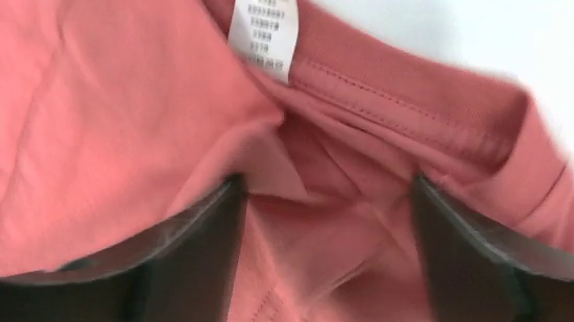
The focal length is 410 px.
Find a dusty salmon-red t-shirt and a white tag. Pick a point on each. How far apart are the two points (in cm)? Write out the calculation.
Dusty salmon-red t-shirt: pixel (130, 107), depth ≈ 15.2 cm
White tag: pixel (265, 17), depth ≈ 13.8 cm
Difference in the image plane ≈ 6.1 cm
Depth difference = 15.2 - 13.8 = 1.4 cm
Total distance = sqrt(difference in the image plane^2 + depth difference^2) = sqrt(6.1^2 + 1.4^2) = 6.3 cm
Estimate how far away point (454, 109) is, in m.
0.135
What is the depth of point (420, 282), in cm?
14.7
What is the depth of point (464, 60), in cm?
14.3
